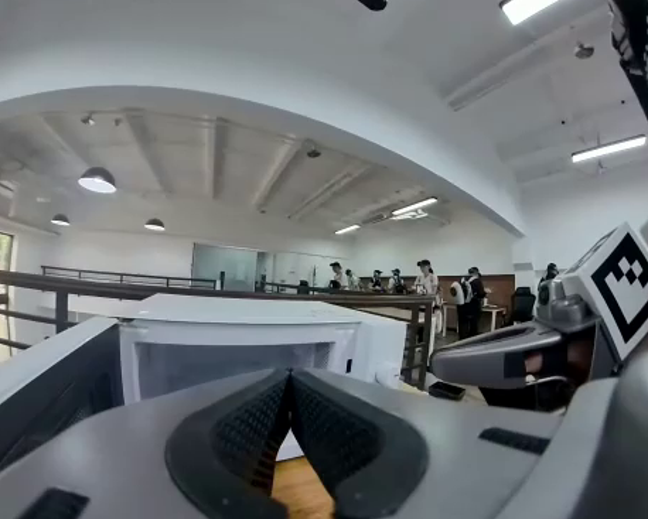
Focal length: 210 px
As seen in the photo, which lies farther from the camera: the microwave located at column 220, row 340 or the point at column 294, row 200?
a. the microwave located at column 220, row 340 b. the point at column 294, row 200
b. the point at column 294, row 200

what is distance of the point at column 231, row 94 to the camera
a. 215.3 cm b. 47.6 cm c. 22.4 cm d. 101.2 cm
d. 101.2 cm

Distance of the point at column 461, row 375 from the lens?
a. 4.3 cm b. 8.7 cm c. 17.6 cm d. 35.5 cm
c. 17.6 cm

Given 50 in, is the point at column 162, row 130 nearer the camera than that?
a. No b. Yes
a. No

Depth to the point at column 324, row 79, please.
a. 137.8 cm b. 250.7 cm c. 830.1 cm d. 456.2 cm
a. 137.8 cm

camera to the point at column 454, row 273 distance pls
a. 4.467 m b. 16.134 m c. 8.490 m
a. 4.467 m

